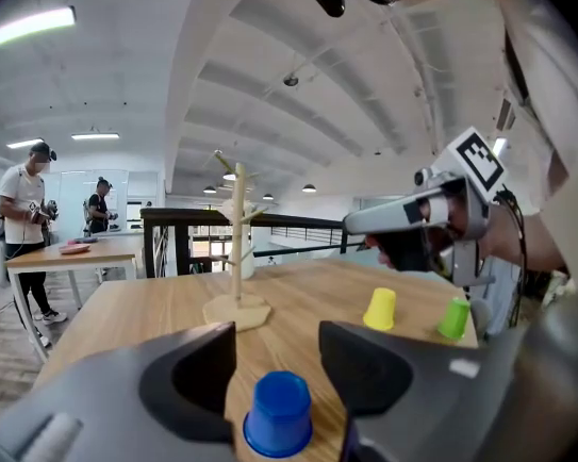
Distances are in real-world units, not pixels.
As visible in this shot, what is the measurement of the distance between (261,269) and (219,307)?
36.0cm

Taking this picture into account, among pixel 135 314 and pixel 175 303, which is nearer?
pixel 135 314

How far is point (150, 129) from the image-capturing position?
3.25 m

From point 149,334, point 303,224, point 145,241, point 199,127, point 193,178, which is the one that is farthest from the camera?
point 193,178

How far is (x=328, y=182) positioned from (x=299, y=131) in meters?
2.51

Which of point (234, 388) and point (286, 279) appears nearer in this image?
point (234, 388)

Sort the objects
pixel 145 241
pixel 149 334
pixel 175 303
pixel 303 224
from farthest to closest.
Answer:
pixel 303 224 > pixel 145 241 > pixel 175 303 > pixel 149 334

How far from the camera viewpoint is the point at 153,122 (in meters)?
2.99

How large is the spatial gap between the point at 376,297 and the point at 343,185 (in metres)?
6.36

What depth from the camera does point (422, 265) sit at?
0.17 m

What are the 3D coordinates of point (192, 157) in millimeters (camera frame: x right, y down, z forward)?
(-3556, -2836, 5147)

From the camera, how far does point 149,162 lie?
3593mm

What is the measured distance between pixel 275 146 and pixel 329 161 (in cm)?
259.5

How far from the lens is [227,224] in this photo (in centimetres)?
80.3

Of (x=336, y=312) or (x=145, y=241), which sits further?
(x=145, y=241)

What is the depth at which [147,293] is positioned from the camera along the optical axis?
1.145ft

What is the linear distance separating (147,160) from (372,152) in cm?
743.8

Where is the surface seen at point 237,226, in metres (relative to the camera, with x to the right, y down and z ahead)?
(-0.107, -0.011, 0.327)

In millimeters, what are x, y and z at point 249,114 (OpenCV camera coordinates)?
(-944, -2979, 3541)

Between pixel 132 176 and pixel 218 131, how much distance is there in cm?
301.1

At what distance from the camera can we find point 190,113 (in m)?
3.14

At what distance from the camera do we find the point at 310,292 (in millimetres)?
491

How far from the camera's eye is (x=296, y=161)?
20.925ft
